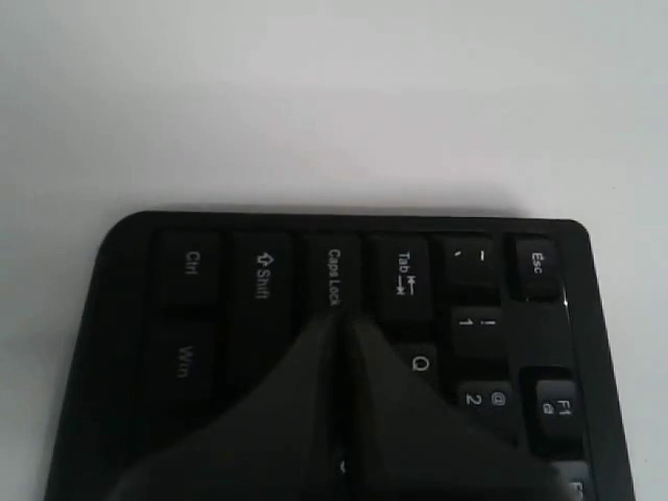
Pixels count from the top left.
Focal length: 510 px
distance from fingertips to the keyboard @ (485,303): 4.7 cm
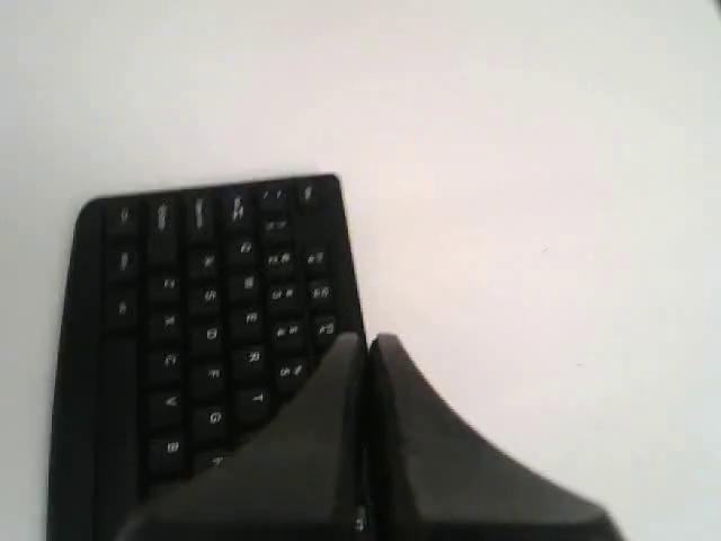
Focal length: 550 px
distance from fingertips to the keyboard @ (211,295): 17.3 cm
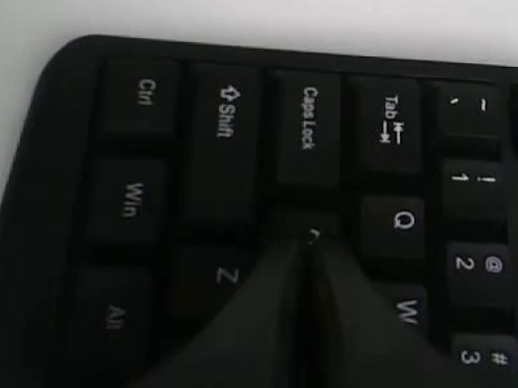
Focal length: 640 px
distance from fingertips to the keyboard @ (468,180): 5.1 cm
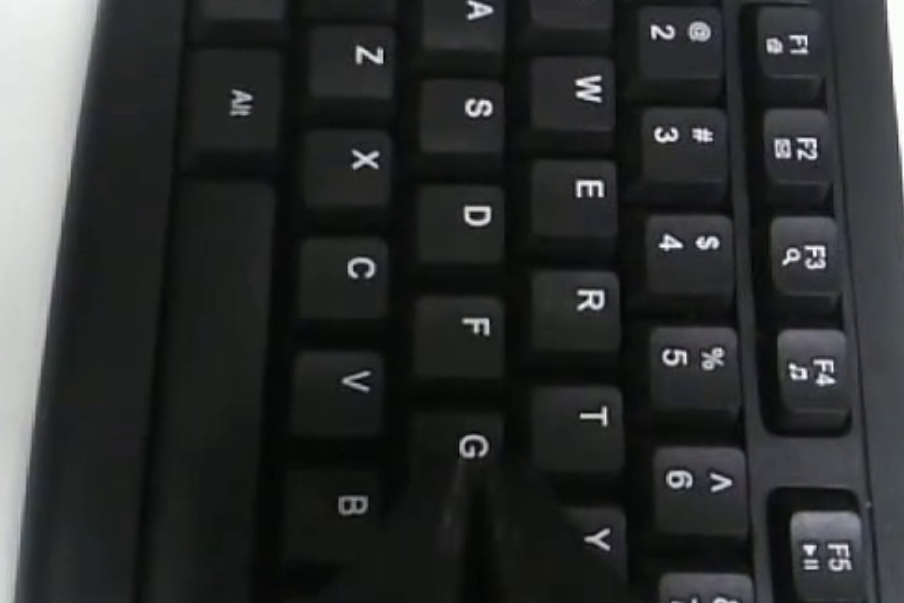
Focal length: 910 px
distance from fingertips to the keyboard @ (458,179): 6.6 cm
